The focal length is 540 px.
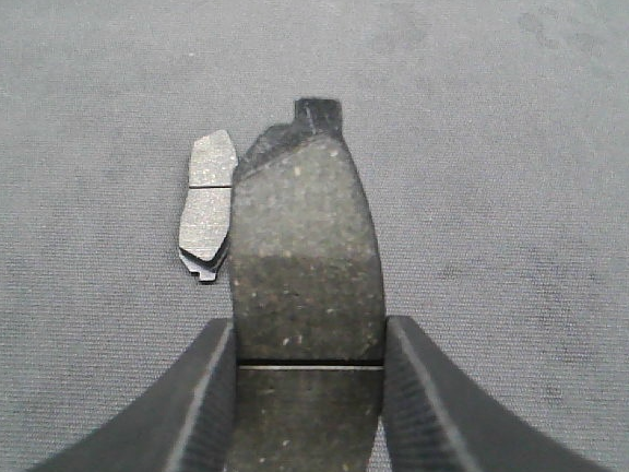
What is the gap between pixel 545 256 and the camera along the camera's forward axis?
33.1 centimetres

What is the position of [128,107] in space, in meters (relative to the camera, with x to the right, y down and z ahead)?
(-0.137, -0.094, 0.395)

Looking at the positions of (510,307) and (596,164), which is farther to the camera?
(596,164)

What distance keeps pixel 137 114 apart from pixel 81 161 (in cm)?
5.3

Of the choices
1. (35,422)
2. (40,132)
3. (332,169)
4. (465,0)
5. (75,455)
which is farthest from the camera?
(465,0)

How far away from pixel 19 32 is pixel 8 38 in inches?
0.42

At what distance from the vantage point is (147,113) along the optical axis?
391 mm

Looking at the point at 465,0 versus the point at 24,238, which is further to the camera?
the point at 465,0

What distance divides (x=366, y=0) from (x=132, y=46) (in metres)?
0.198

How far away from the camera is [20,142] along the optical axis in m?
0.377

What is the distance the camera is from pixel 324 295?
11.5 centimetres

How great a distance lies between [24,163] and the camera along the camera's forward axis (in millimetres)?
368

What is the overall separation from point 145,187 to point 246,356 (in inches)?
10.51

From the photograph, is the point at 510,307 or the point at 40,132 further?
the point at 40,132

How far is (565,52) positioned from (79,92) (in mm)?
374

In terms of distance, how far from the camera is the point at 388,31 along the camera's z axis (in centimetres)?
43.8

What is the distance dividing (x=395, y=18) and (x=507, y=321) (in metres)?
0.271

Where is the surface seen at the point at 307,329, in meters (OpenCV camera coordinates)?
(-0.002, 0.020, 0.115)

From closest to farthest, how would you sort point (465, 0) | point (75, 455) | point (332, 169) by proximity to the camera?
1. point (75, 455)
2. point (332, 169)
3. point (465, 0)

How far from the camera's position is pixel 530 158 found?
0.369 m

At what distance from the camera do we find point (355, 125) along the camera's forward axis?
385 mm

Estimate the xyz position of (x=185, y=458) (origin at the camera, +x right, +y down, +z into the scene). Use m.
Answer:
(-0.017, 0.029, 0.072)

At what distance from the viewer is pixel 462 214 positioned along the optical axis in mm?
346
